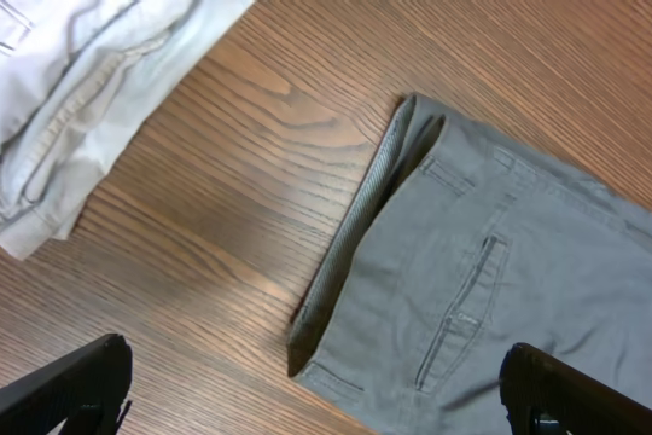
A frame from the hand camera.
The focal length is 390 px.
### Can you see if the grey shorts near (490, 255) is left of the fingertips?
No.

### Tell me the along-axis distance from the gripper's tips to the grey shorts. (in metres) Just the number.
0.204

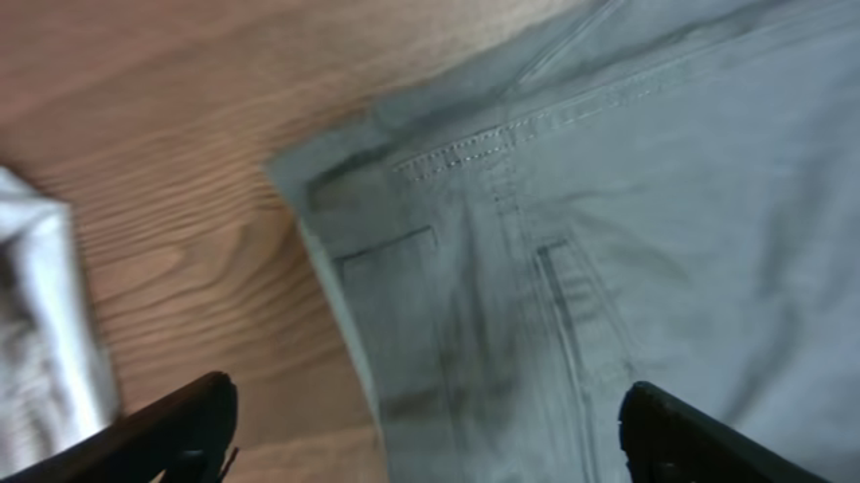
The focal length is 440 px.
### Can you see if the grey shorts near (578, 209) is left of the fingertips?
No.

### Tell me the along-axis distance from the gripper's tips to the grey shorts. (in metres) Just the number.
0.129

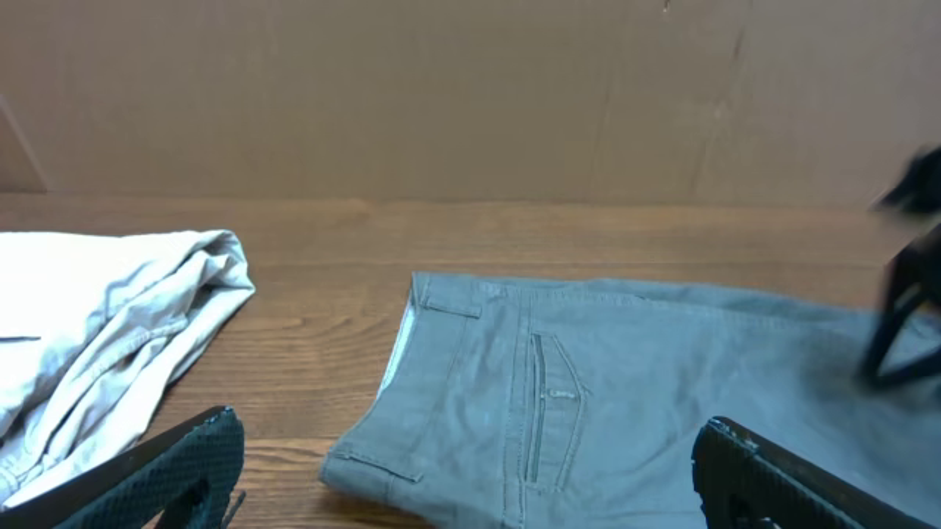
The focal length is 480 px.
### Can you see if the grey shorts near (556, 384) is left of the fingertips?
No.

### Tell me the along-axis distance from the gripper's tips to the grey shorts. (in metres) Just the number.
0.197

